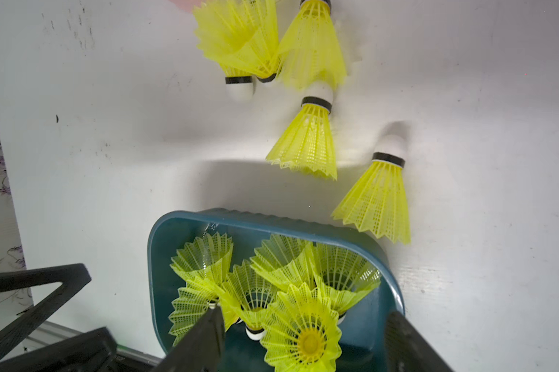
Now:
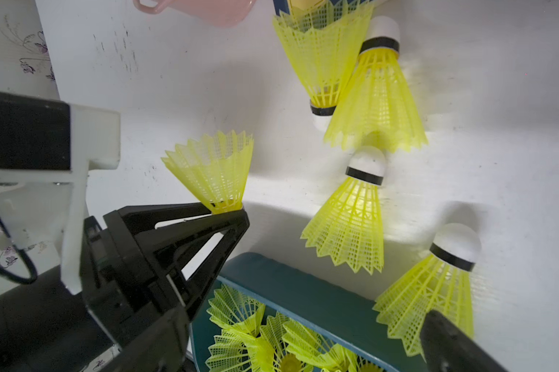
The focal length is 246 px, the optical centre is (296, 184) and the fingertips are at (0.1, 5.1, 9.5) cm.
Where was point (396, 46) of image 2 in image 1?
[328, 1]
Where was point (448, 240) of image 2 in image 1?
[384, 145]
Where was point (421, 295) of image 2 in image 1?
[376, 191]
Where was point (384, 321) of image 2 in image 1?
[350, 220]
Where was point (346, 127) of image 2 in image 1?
[296, 72]
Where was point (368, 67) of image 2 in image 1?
[309, 14]
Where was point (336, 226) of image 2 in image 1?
[295, 141]
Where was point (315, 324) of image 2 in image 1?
[281, 228]
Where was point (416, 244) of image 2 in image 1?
[362, 166]
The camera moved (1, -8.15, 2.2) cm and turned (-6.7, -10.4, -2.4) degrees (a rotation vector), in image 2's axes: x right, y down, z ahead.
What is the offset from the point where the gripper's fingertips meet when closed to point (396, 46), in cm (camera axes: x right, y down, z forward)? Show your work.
In image 1: (328, 1)
Lens distortion: small, but non-square pixels can throw off triangulation
Depth ≈ 15.0 cm
Right of the camera ≈ 6.2 cm
Down from the camera ≈ -7.9 cm
From the fingertips = (right, down, depth) - fingertips = (6.2, -7.9, 15.0) - (0.1, 5.1, 9.5) = (6.1, -13.0, 5.5) cm
Between the fingers? no
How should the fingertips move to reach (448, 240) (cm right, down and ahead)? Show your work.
In image 1: (384, 145)
Lens distortion: small
Without the rotation = (384, 145) rotated by (6.7, 10.4, 2.4) degrees = (444, 115)
Shift in y = 115 - 240 = -125 px
Pixels from centre = 115 - 184 = -69 px
Depth = (focal length × move down - pixels from centre × move ahead) / shift = (246 × (-8.15) - (-69) × 2.2) / (-125) = (-2004.9 - (-151.8)) / (-125) = -1853.1 / (-125) = 14.8 cm
Right of the camera ≈ 9.2 cm
Down from the camera ≈ 3.2 cm
From the fingertips = (right, down, depth) - fingertips = (9.2, 3.2, 14.8) - (0.1, 5.1, 9.5) = (9.1, -1.9, 5.3) cm
Between the fingers? no
